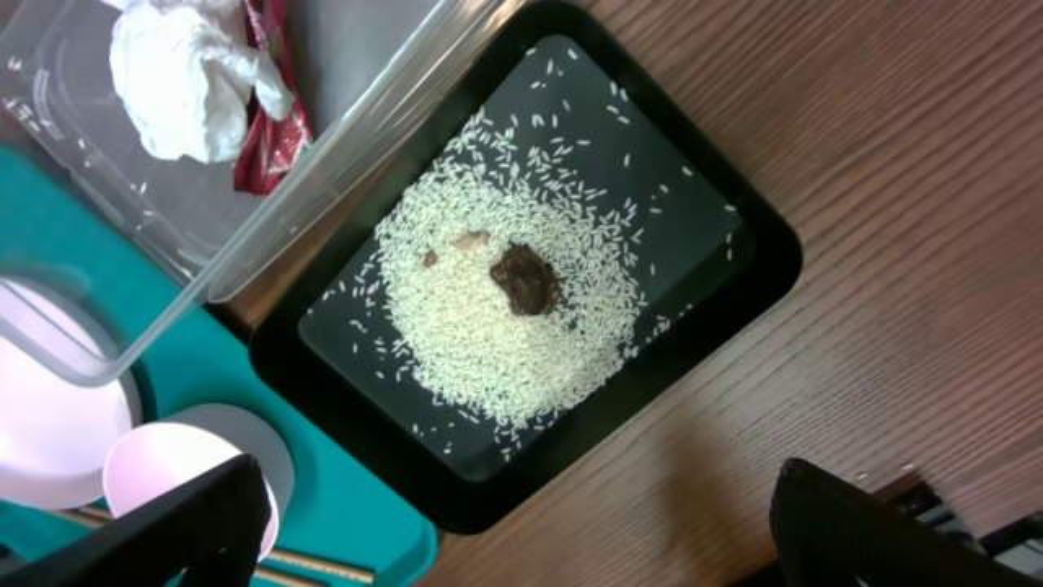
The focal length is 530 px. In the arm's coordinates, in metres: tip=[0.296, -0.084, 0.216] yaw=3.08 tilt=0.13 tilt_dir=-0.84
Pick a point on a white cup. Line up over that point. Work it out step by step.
White cup: pixel (171, 449)
Spot straight below the gripper: (556, 226)
Offset right in the image: about -0.250 m
Offset up in the image: about -0.150 m
Image right, in the arm's axes = (cos(yaw), sin(yaw)) = (cos(3.08), sin(3.08)) = (-0.998, 0.062)
Image up, in the arm's axes = (-sin(yaw), cos(yaw)) = (-0.062, -0.998)
Move = offset right * image right + offset up * image up = -0.250 * (-0.998, 0.062) + (-0.150) * (-0.062, -0.998) = (0.259, 0.134) m
Goal = tip + move = (0.296, -0.084) + (0.259, 0.134) = (0.555, 0.050) m
Length of the move = sqrt(0.259^2 + 0.134^2) = 0.292 m
Lined up before the move (within 0.02 m)? 0.292 >= 0.02, so no
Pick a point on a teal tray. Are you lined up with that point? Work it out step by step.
Teal tray: pixel (352, 524)
Spot straight below the gripper: (556, 226)
Offset right in the image: about -0.147 m
Offset up in the image: about -0.231 m
Image right, in the arm's axes = (cos(yaw), sin(yaw)) = (cos(3.08), sin(3.08)) = (-0.998, 0.062)
Image up, in the arm's axes = (-sin(yaw), cos(yaw)) = (-0.062, -0.998)
Move = offset right * image right + offset up * image up = -0.147 * (-0.998, 0.062) + (-0.231) * (-0.062, -0.998) = (0.161, 0.221) m
Goal = tip + move = (0.296, -0.084) + (0.161, 0.221) = (0.457, 0.137) m
Length of the move = sqrt(0.161^2 + 0.221^2) = 0.273 m
Lined up (within 0.02 m)? 0.273 >= 0.02, so no
